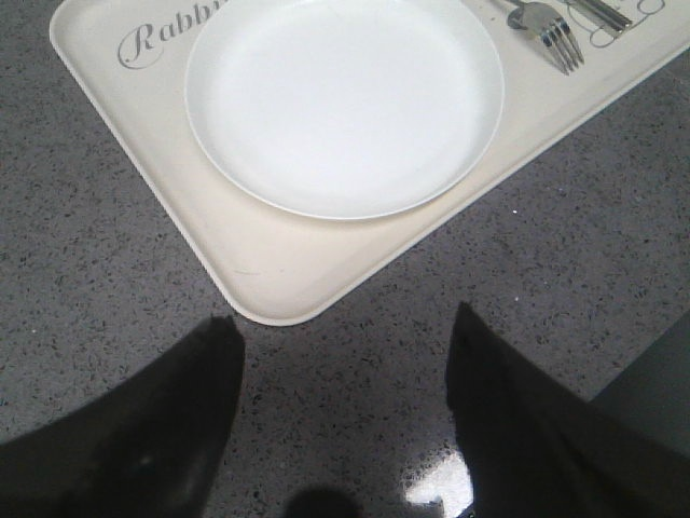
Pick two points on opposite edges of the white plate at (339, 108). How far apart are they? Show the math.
True span ≈ 18.0 cm
Opposite edges: (187, 109), (501, 109)
Span in pixels = 501 - 187 = 314 px
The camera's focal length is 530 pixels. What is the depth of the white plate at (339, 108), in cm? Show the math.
Distance = focal length · true span / span in pixels = 530 · 18.0 / 314 = 30.4 cm
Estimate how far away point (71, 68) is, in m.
0.323
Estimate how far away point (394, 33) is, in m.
0.345
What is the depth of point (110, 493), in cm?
6.9
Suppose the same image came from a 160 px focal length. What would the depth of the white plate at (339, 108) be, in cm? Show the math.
Distance = focal length · true span / span in pixels = 160 · 18.0 / 314 = 9.2 cm
